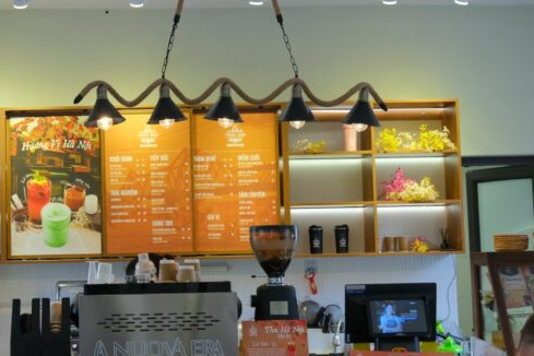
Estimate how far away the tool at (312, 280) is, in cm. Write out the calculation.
Edge pixels: (310, 266), (312, 295)
Physical size across the view ≈ 18.0 cm
Apparent size = √((312 − 310)² + (295 − 266)²) = 29 px
Focal length ≈ 1100 px
Distance from the camera = focal length × physical size / apparent size = 1100 × 18.0 / 29 = 682.8 cm
